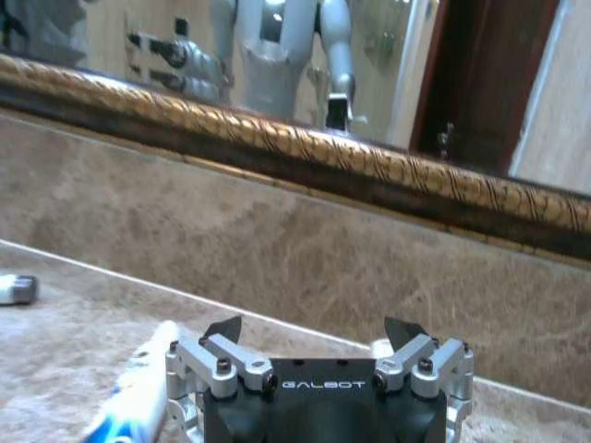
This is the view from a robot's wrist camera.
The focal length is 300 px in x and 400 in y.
Tell me the distance from the viewpoint to the blue-marked tube @ <139, 392>. The camera sees the blue-marked tube @ <139, 392> at a depth of 20.9 centimetres.
What is the distance between the camera and the point at <565, 134>? Judging by eye, the point at <565, 134> is 49.6 centimetres from the camera.
Depth to the point at <554, 213>, please. The estimated depth of the point at <554, 213> from the camera is 29.6 centimetres.
Which of the point at <556, 246> and the point at <33, 235> is at the greater distance from the camera? Between the point at <556, 246> and the point at <33, 235>, the one lying at greater depth is the point at <33, 235>.
In this picture, how far from the camera is the point at <42, 212>? In this image, the depth of the point at <42, 212> is roughly 37.4 centimetres.
Give me the depth of the point at <46, 237>. The camera sees the point at <46, 237> at a depth of 38.1 centimetres.
Please give distance of the point at <42, 212> from the blue-marked tube @ <139, 392>. Between the point at <42, 212> and the blue-marked tube @ <139, 392>, the distance is 28.5 centimetres.
